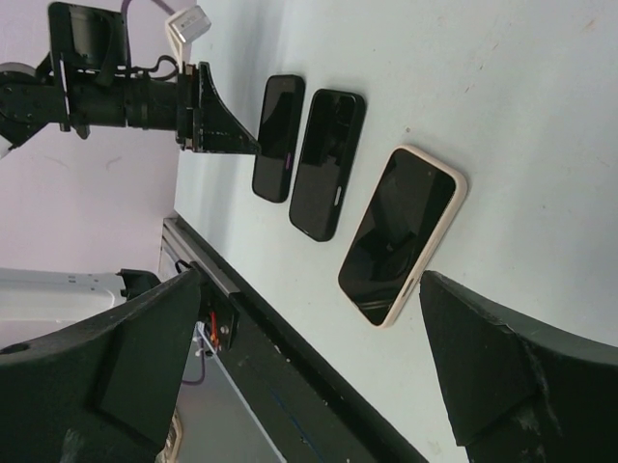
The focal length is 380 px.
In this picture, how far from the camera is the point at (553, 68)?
About 22.4 centimetres

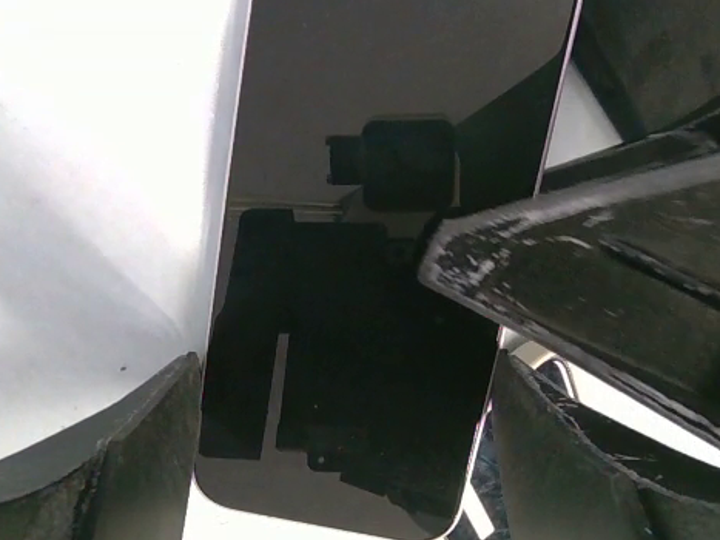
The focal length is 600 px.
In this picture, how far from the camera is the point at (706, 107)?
About 16.7 centimetres

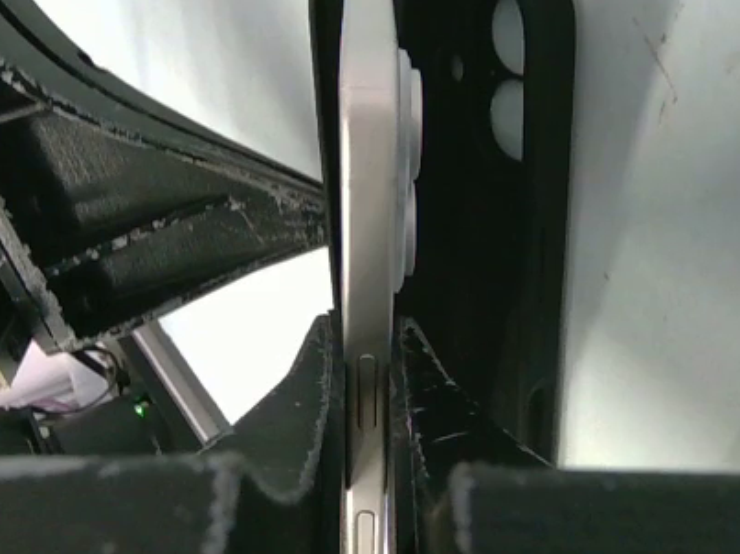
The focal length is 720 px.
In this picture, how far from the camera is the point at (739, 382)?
About 12.3 centimetres

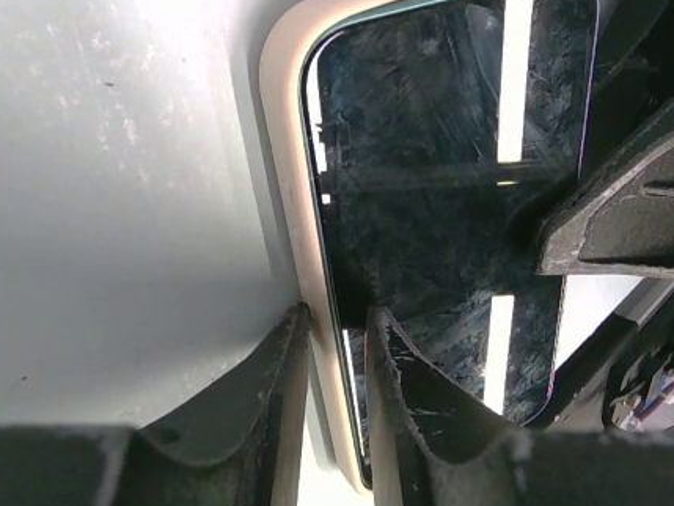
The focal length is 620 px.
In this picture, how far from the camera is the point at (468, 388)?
About 18.5 centimetres

